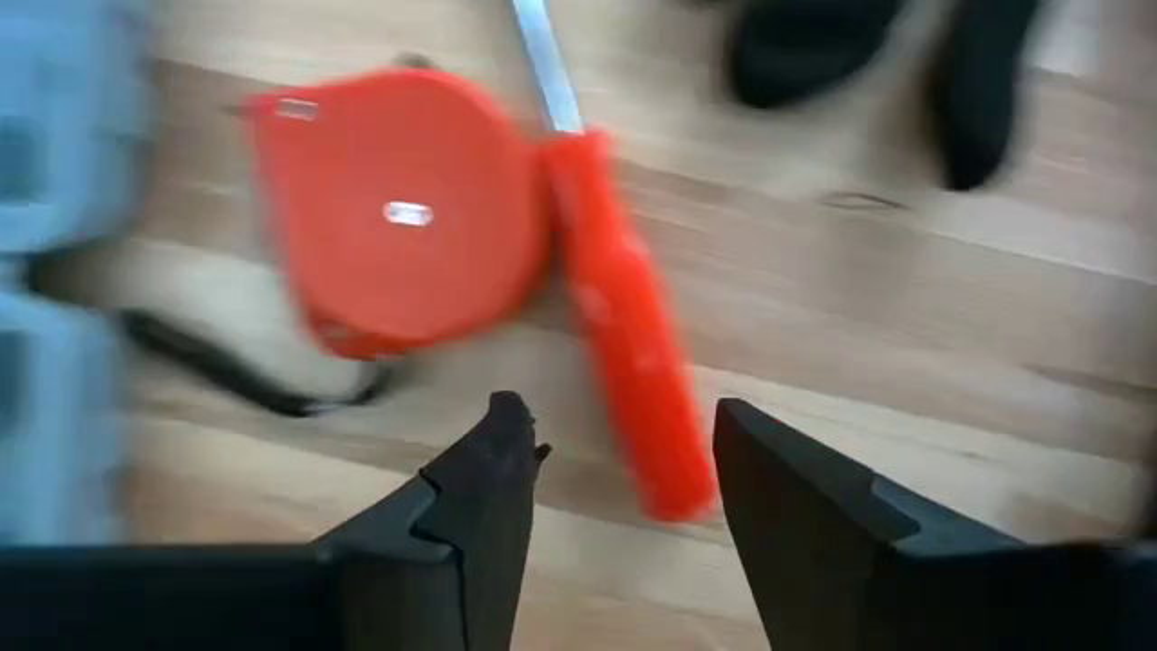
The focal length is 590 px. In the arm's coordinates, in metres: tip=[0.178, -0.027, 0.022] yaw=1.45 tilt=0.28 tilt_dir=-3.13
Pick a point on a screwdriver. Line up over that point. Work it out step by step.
Screwdriver: at (611, 279)
Going straight down, the gripper lands at: (629, 404)
Gap right in the image ≈ -0.004 m
Gap up in the image ≈ 0.027 m
Image right, in the arm's axes = (cos(yaw), sin(yaw)) = (cos(1.45), sin(1.45)) = (0.121, 0.993)
Image up, in the arm's axes = (-sin(yaw), cos(yaw)) = (-0.993, 0.121)
Move = gap right · image right + gap up · image up = -0.004 · (0.121, 0.993) + 0.027 · (-0.993, 0.121) = (-0.027, -0.001) m
New position = tip + move = (0.178, -0.027) + (-0.027, -0.001) = (0.151, -0.028) m
Length of the move = √((-0.027)² + (-0.001)²) = 0.027 m
Lined up before the move (within 0.02 m)? 0.027 ≥ 0.02, so no
